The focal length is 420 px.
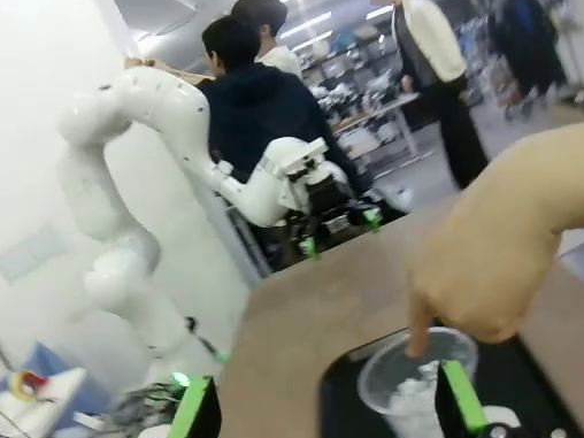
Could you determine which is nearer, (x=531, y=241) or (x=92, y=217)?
(x=531, y=241)

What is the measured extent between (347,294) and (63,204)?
171.9cm

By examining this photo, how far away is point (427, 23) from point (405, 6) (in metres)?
0.205

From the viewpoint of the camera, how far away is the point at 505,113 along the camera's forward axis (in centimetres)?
448.7

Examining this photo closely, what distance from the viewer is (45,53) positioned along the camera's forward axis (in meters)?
1.709

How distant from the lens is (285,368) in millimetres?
630

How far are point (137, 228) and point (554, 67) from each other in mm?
4317

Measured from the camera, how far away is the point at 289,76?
1347 millimetres

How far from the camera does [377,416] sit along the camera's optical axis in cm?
44.6

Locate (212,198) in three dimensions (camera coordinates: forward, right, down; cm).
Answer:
(193.8, -38.0, -10.1)

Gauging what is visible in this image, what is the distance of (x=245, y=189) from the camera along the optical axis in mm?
775

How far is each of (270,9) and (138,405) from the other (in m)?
1.466

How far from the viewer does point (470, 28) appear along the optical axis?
18.176ft

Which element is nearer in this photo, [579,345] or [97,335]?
[579,345]

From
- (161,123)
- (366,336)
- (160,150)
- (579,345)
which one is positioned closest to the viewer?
(579,345)

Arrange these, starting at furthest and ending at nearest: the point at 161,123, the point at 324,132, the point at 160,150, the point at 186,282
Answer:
1. the point at 186,282
2. the point at 160,150
3. the point at 324,132
4. the point at 161,123

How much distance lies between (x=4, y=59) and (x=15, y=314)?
4.940 feet

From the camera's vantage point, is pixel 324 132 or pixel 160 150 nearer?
pixel 324 132

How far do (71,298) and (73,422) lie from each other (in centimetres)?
68.6

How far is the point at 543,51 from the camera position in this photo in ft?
11.234

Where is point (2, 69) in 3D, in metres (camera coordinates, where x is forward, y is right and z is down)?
(1.735, -1.545, -0.832)

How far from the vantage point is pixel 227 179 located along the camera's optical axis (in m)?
0.766

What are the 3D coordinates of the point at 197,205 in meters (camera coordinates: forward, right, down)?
(1.769, -0.413, -0.063)
